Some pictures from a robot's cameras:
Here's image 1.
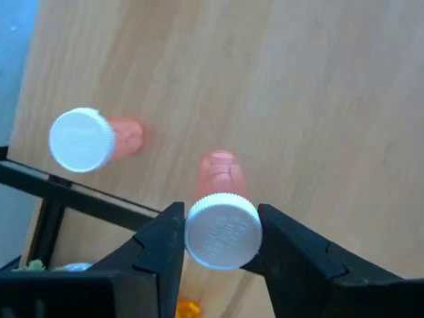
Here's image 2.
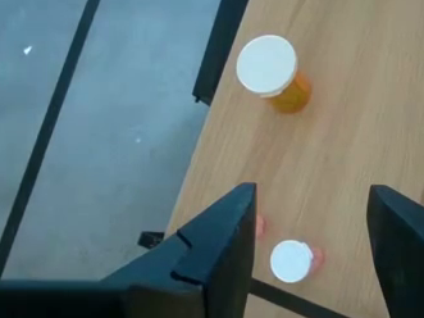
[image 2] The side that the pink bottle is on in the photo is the right.
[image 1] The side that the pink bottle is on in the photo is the left.
